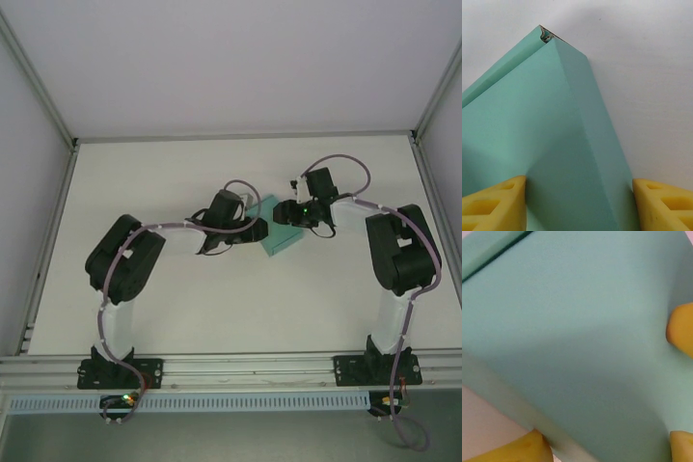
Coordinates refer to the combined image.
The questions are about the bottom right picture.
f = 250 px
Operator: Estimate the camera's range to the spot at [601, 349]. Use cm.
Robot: approx. 7.8 centimeters
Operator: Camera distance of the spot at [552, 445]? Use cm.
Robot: approx. 9.3 centimeters
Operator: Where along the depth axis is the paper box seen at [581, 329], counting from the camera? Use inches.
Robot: approx. 2.9 inches
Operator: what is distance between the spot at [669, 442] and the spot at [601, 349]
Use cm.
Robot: approx. 4.7 centimeters
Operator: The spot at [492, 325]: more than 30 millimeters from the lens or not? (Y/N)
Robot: Y
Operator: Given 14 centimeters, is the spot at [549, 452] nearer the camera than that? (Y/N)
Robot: Y
